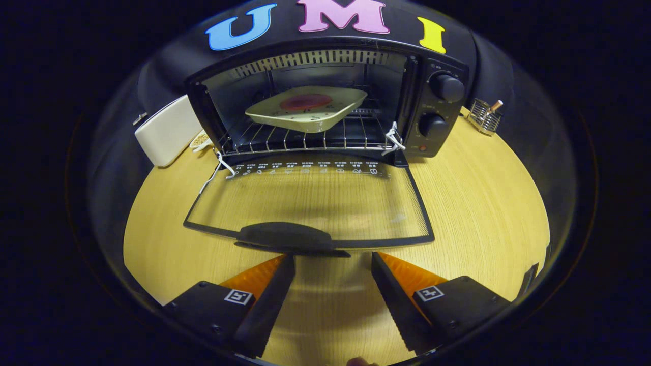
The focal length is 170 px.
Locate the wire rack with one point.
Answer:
(300, 140)

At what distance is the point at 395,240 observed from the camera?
162mm

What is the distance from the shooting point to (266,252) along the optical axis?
16.3cm

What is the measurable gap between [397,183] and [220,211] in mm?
253

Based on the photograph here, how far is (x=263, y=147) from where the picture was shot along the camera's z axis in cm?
21.6

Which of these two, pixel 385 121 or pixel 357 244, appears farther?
pixel 385 121

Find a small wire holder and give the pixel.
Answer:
[484, 117]

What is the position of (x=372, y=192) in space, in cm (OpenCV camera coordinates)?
(5.3, 0.5, 20.9)

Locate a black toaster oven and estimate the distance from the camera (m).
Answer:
(437, 117), 0.147 m

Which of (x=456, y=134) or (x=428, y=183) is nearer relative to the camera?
(x=428, y=183)

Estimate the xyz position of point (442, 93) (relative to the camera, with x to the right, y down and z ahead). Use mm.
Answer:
(114, -113, 113)

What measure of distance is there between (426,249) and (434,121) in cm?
16.9

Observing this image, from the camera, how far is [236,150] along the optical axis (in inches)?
8.51

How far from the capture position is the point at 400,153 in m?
0.206

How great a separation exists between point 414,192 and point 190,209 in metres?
0.338

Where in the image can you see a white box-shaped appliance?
(168, 131)

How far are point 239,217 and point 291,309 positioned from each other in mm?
142

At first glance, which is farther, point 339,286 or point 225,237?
point 225,237

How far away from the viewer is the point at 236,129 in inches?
8.60

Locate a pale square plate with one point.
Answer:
(310,113)

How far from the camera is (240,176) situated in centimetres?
23.6

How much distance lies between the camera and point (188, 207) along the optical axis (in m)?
0.200
